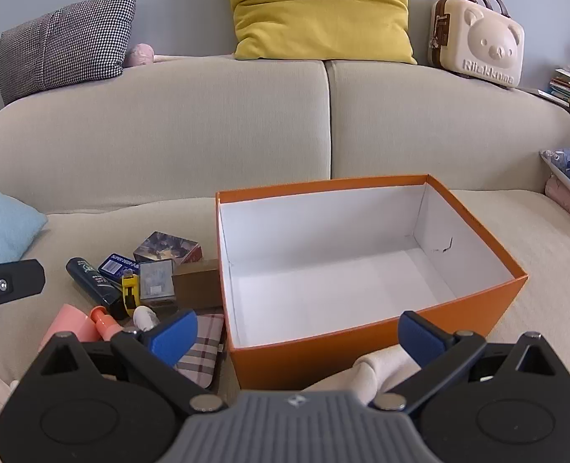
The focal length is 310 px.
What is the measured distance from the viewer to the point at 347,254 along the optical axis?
1.414ft

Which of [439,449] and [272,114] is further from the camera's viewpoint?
[272,114]

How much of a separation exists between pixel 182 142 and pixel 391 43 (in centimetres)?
50.5

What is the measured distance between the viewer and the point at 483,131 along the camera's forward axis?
598 millimetres

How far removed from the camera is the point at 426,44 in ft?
2.154

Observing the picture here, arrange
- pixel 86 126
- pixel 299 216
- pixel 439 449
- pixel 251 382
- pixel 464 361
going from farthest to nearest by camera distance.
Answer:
pixel 86 126, pixel 299 216, pixel 251 382, pixel 464 361, pixel 439 449

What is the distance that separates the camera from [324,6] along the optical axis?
1.730 ft

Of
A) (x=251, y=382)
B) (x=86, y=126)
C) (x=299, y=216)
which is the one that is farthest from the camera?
(x=86, y=126)

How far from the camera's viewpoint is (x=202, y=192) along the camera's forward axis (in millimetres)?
618

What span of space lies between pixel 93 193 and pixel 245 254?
0.434 metres

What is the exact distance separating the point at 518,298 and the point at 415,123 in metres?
0.416

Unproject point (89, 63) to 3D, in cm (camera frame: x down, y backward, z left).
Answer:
(-36.1, -49.5, 42.4)

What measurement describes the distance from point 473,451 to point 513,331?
1.192 feet

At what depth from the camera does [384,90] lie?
572mm

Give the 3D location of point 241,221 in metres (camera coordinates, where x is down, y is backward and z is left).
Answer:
(-0.012, -0.381, 0.054)

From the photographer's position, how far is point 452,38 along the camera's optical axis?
56.8cm

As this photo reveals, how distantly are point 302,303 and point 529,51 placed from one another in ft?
3.385

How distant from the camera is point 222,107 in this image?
0.563 m

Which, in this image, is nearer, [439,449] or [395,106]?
[439,449]

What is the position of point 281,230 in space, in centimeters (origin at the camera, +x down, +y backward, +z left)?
(-0.2, -39.8, 0.4)

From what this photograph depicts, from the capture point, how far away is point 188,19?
0.579 m

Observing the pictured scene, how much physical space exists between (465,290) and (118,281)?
1.458ft

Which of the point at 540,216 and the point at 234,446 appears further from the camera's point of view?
the point at 540,216
